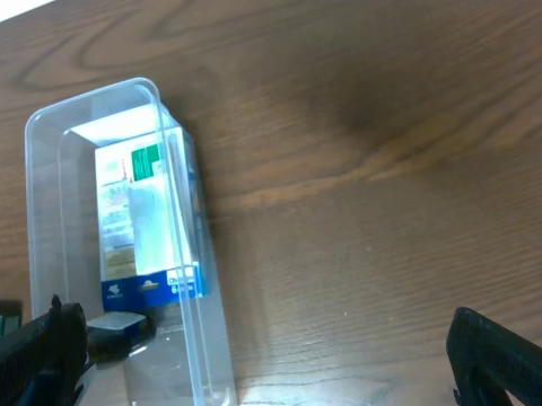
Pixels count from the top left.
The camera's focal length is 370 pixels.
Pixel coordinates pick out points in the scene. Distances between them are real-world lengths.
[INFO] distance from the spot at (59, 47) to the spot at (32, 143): 21.4cm.
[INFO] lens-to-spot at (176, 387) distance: 35.3cm.
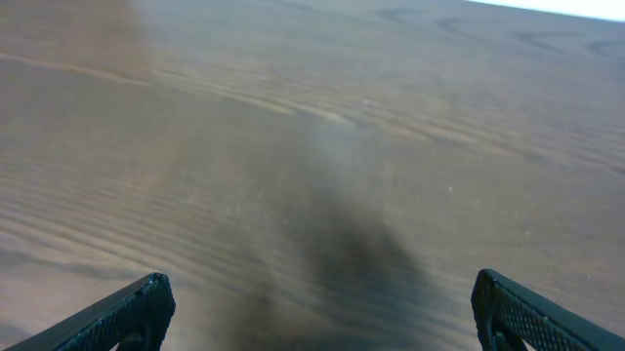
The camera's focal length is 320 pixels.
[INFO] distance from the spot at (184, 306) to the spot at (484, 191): 24.7cm.
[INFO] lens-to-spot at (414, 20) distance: 45.2cm.
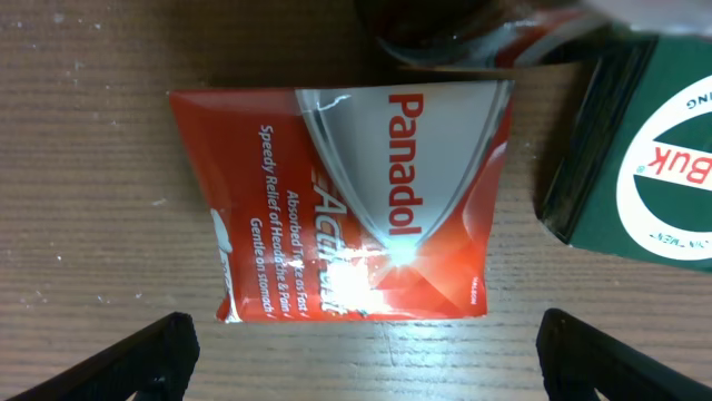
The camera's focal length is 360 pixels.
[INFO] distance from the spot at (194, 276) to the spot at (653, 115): 15.9cm.
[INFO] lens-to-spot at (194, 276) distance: 14.0cm.
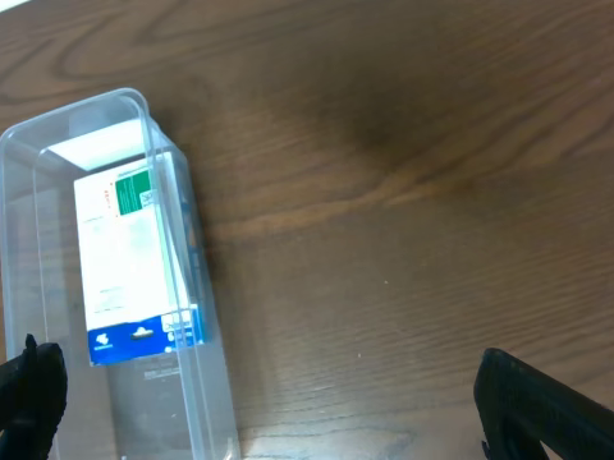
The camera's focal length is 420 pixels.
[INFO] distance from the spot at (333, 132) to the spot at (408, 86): 7.7cm.
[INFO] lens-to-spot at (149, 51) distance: 41.9cm.
